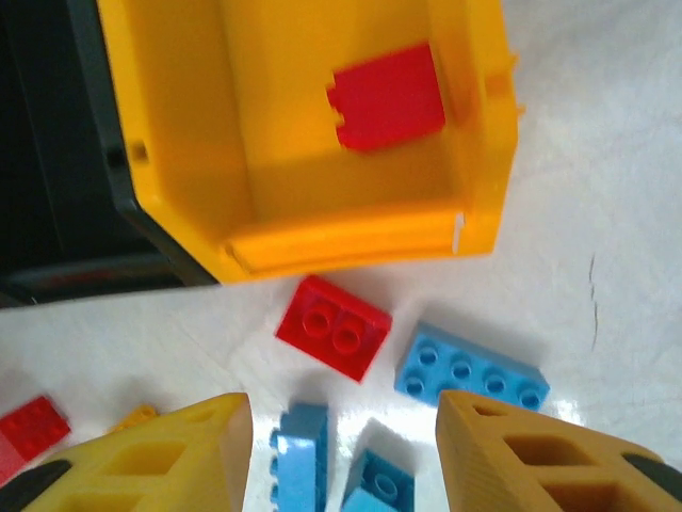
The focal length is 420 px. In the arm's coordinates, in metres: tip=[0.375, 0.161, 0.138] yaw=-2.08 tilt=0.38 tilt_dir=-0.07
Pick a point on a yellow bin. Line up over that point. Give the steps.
Yellow bin: at (320, 235)
Where the gripper would land: (382, 298)
Offset right in the picture ≈ -0.021 m
Offset up in the picture ≈ 0.035 m
Picture right, in the arm's axes = (cos(yaw), sin(yaw)) = (cos(-2.08), sin(-2.08)) = (-0.487, -0.873)
Picture up, in the arm's axes = (-sin(yaw), cos(yaw)) = (0.873, -0.487)
Move = offset right * picture right + offset up * picture up = -0.021 * (-0.487, -0.873) + 0.035 * (0.873, -0.487) = (0.041, 0.001) m
New position = tip + move = (0.375, 0.161) + (0.041, 0.001) = (0.416, 0.162) m
Distance to move = sqrt(0.041^2 + 0.001^2) = 0.041 m
Lined up before the move (within 0.02 m)? 0.041 >= 0.02, so no
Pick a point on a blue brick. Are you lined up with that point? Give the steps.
Blue brick: at (471, 370)
Where the gripper would land: (382, 298)
Offset right in the picture ≈ 0.042 m
Offset up in the picture ≈ -0.027 m
Picture right, in the arm's axes = (cos(yaw), sin(yaw)) = (cos(-2.08), sin(-2.08)) = (-0.487, -0.873)
Picture up, in the arm's axes = (-sin(yaw), cos(yaw)) = (0.873, -0.487)
Move = offset right * picture right + offset up * picture up = 0.042 * (-0.487, -0.873) + (-0.027) * (0.873, -0.487) = (-0.044, -0.024) m
New position = tip + move = (0.375, 0.161) + (-0.044, -0.024) = (0.331, 0.137) m
Distance to move = sqrt((-0.044)^2 + (-0.024)^2) = 0.050 m
Lined up (within 0.02 m)? 0.050 >= 0.02, so no
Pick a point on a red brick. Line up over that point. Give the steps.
Red brick: at (333, 326)
Where the gripper would land: (382, 298)
Offset right in the picture ≈ -0.022 m
Offset up in the picture ≈ -0.010 m
Picture right, in the arm's axes = (cos(yaw), sin(yaw)) = (cos(-2.08), sin(-2.08)) = (-0.487, -0.873)
Picture up, in the arm's axes = (-sin(yaw), cos(yaw)) = (0.873, -0.487)
Move = offset right * picture right + offset up * picture up = -0.022 * (-0.487, -0.873) + (-0.010) * (0.873, -0.487) = (0.002, 0.024) m
New position = tip + move = (0.375, 0.161) + (0.002, 0.024) = (0.377, 0.185) m
Distance to move = sqrt(0.002^2 + 0.024^2) = 0.024 m
Lined up before the move (within 0.02 m)? 0.024 >= 0.02, so no
